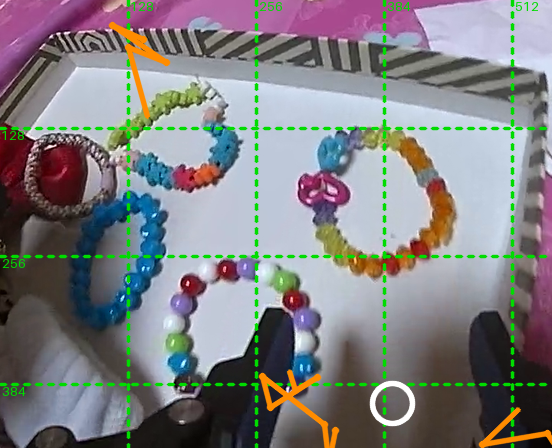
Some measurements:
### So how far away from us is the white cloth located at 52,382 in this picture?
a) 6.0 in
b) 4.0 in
a)

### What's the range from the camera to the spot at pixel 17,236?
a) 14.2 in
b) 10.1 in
b)

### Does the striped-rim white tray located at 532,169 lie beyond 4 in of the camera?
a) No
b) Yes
b)

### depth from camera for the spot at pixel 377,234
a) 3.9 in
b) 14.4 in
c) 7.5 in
c)

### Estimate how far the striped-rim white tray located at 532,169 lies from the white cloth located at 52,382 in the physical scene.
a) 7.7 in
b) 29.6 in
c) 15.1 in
a)

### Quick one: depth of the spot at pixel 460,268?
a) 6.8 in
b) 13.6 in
a)

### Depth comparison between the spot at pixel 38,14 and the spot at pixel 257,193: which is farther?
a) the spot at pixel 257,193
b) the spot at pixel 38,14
b)

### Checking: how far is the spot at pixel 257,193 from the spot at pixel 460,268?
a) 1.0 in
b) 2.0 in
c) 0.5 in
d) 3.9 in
d)

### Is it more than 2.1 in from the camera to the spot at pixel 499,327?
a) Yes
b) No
a)

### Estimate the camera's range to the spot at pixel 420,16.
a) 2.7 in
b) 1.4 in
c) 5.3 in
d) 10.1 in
d)

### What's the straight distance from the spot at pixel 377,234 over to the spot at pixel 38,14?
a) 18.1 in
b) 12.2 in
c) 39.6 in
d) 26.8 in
a)

